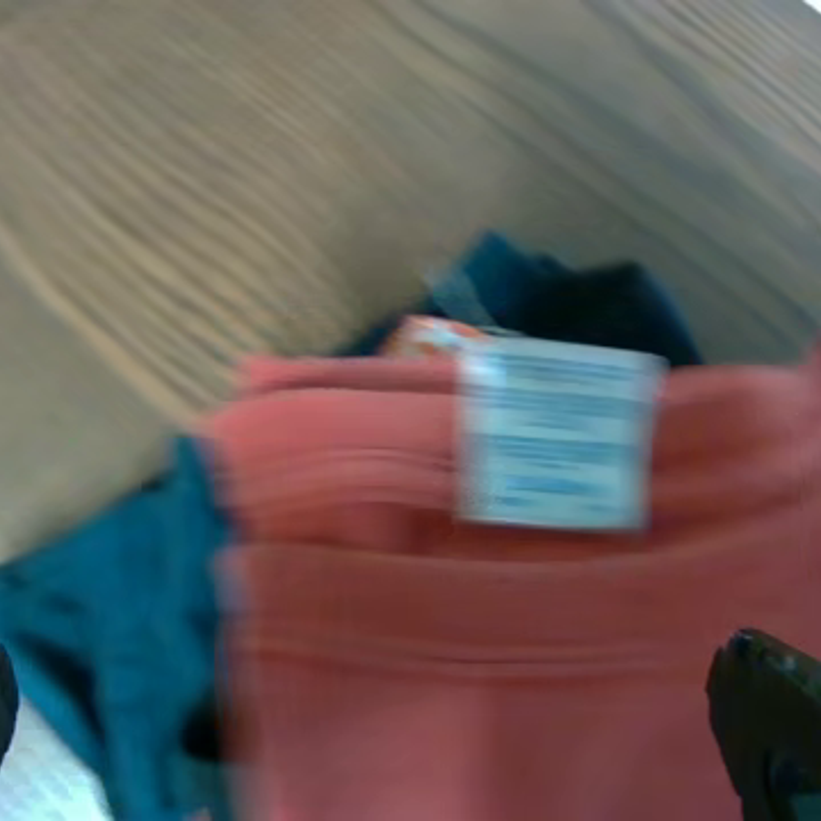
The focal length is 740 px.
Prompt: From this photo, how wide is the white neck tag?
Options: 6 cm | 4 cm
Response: 4 cm

